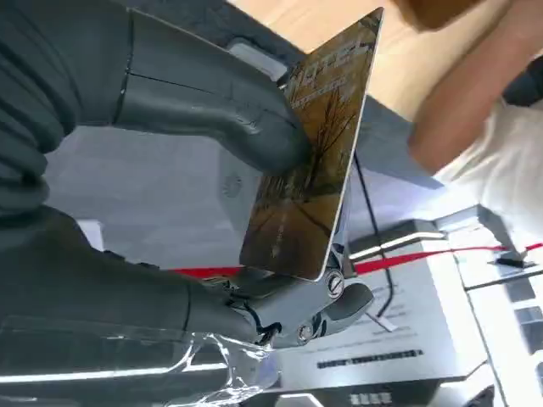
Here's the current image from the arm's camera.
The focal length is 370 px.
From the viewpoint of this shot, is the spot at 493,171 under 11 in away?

no

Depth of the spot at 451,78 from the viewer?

19.3 in.

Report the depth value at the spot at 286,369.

246.7 in, roughly.

